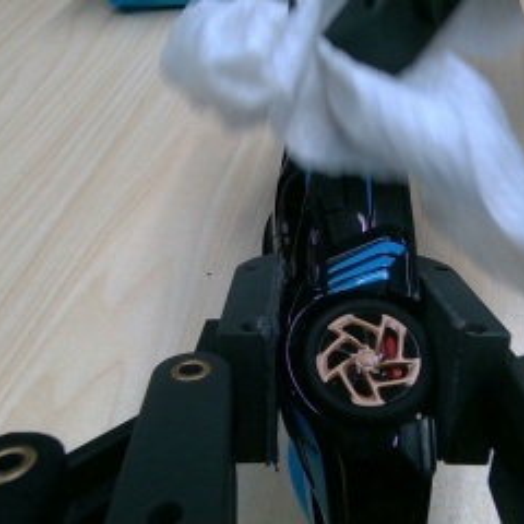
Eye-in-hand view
Hey, how wide's the wheel at 367,370? [millimeters] Just the number.
=> 21
How far away does the wheel at 367,370 sit from the point where this was shot? [millimeters] Just the number.
=> 76
I'm wondering how far the wheel at 367,370 is from the wipe at 413,125. [millimeters] Just the number.
=> 45
